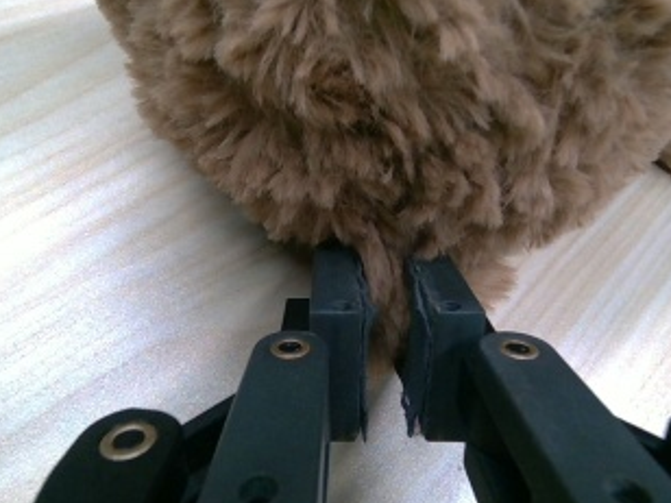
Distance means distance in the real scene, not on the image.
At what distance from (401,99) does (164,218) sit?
76mm

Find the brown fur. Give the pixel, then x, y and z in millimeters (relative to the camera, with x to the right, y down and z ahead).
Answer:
[419,101], at (12, -21, 66)

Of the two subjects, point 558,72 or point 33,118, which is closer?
point 558,72

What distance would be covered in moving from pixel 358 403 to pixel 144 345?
0.174ft

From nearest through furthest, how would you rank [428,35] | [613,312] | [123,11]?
[428,35]
[123,11]
[613,312]

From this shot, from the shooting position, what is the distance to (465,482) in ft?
0.323

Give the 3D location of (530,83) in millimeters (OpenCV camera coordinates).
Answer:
(28, -24, 67)

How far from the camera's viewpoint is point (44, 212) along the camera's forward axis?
4.51 inches

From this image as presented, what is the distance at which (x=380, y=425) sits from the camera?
0.318ft

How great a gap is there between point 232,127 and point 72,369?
0.061 m

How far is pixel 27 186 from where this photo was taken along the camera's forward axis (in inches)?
4.63

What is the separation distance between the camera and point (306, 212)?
83 millimetres

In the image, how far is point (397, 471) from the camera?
0.097 metres

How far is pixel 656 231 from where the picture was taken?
0.147 metres

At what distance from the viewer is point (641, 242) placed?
0.471 ft

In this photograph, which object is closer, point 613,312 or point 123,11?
point 123,11

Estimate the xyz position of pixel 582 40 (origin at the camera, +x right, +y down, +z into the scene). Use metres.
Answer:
(0.033, -0.028, 0.063)
